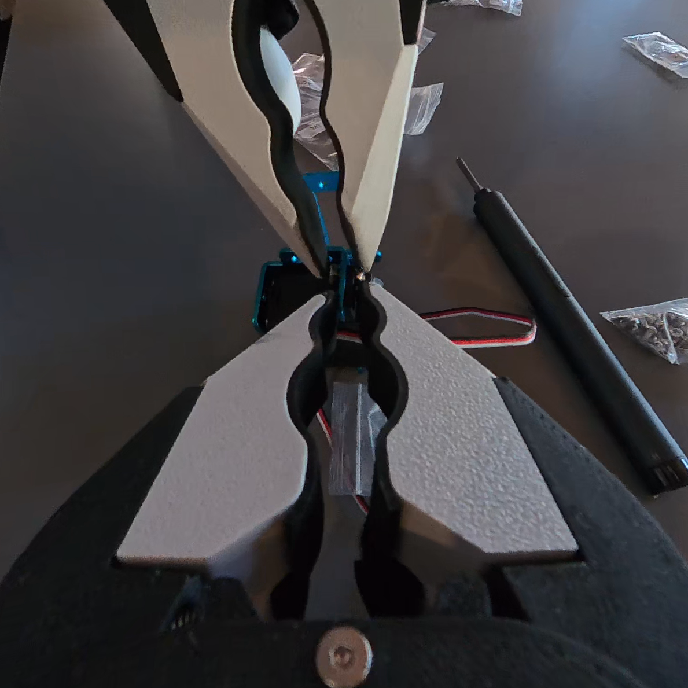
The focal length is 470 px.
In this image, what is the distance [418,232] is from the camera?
0.241 metres

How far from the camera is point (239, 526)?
0.226 ft

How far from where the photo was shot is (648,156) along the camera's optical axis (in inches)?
10.92

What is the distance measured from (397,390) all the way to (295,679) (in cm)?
5.5

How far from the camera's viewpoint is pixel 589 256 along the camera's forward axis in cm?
23.3

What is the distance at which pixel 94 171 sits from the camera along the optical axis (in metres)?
0.264

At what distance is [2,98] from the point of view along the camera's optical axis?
302 millimetres

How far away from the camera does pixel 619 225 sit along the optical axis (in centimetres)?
24.5

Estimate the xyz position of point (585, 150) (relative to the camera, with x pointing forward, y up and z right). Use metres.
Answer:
(0.280, 0.119, 0.149)

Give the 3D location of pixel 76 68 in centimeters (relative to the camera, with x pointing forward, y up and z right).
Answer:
(32.3, 19.3, -18.5)

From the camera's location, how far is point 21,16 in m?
0.362

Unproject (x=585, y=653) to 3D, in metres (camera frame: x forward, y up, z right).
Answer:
(0.051, -0.033, 0.026)

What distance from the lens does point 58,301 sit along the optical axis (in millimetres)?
215
